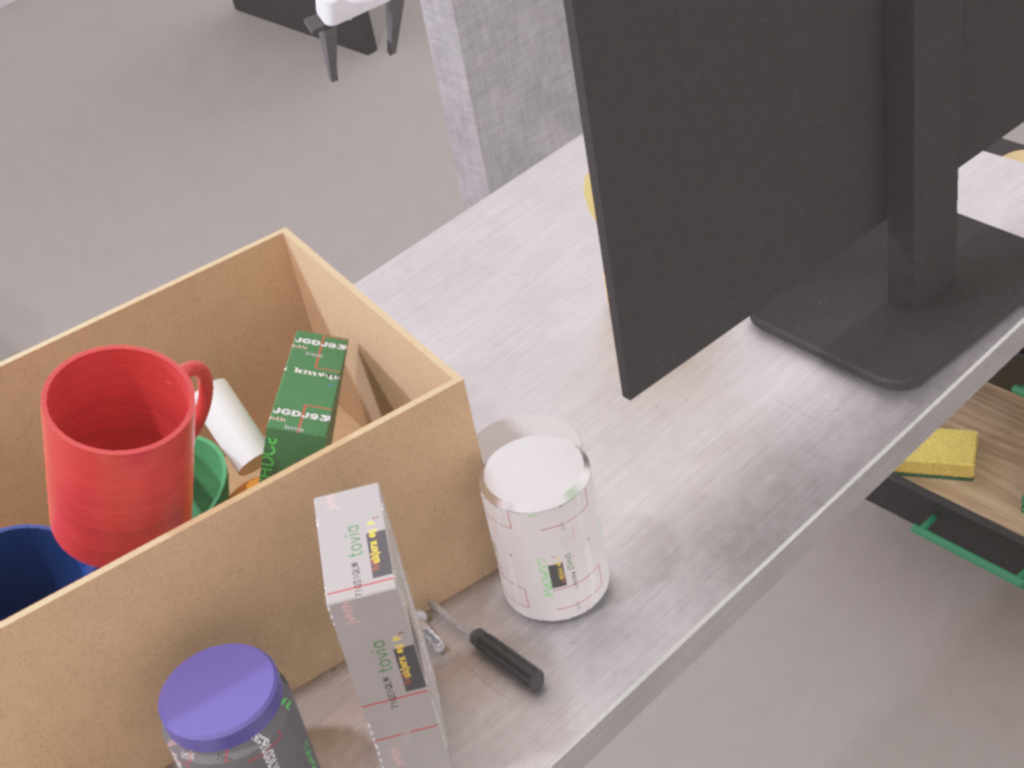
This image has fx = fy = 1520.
What's the range from the camera to the screwdriver at [497, 650], in cm? No need to be exact.
=> 100
Guess how far the jar at [233, 712] is from the lens. (in cm) No need to be exact.
=> 87
Let me check the distance from the can at [545, 527] to the jar at [233, 712]. (in cm) No need to be exact.
=> 23
Pick the nearer of the surface at [507, 431] and the surface at [391, 493].
=> surface at [391, 493]
What's the distance from my viewpoint to the cylinder at [234, 429], in cm? No need to be exact.
=> 108
Could you work out the distance between the surface at [391, 493] and the screwdriver at [497, 650], in cm? No need to be exact.
=> 13
Is the surface at [650, 338] nearer the camera than the surface at [985, 401], or is it the reverse?
=> surface at [650, 338]
I'd like the distance from the camera to the can at [545, 527]. (in cm) No need to be exact.
=> 97
